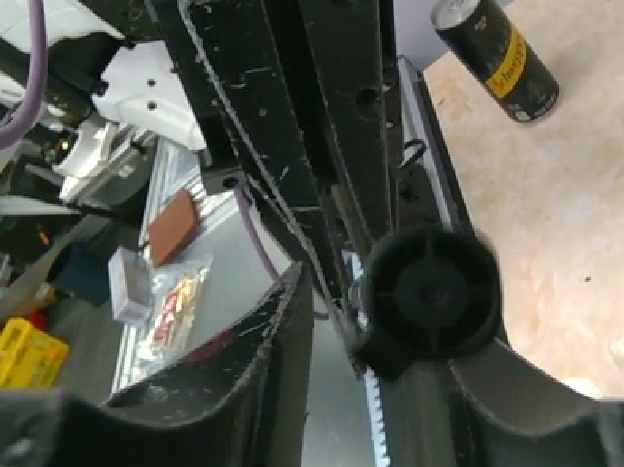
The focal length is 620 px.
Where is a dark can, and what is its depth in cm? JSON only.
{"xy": [498, 53], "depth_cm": 54.3}
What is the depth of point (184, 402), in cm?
7.3
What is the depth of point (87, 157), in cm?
135.5
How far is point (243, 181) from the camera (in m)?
0.235
